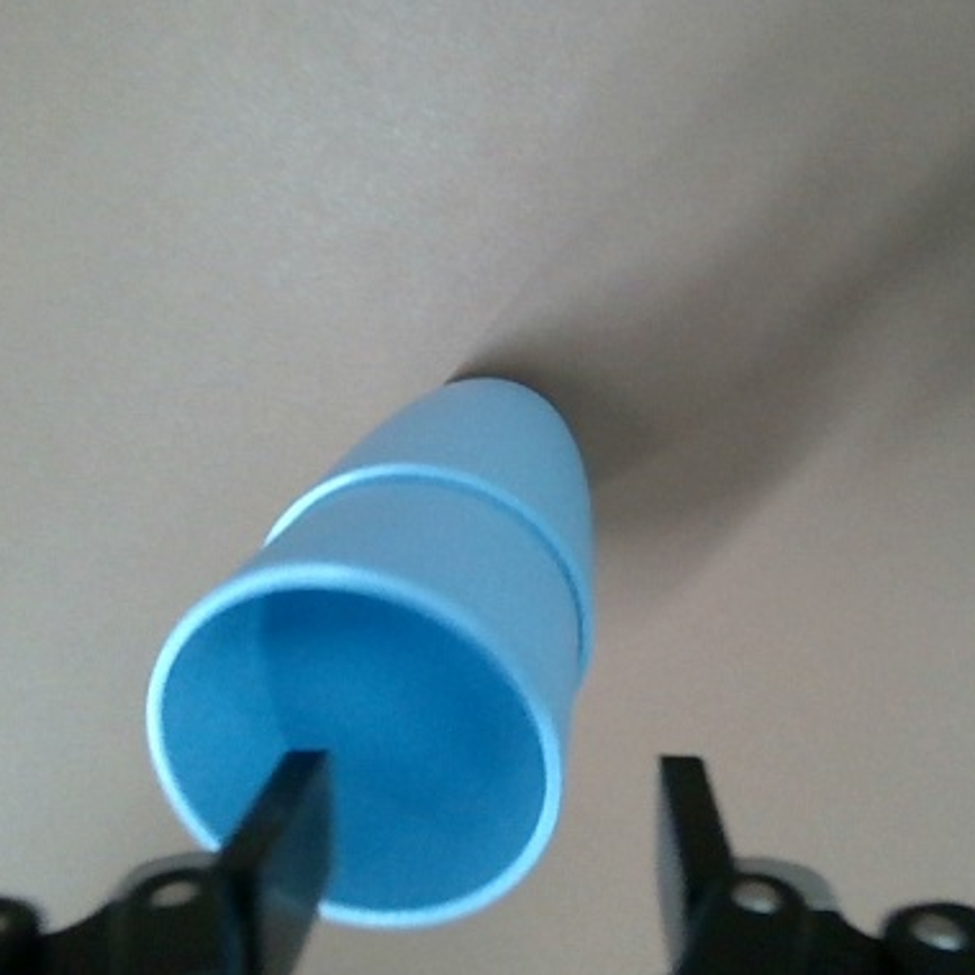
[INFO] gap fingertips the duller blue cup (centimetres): 7.2
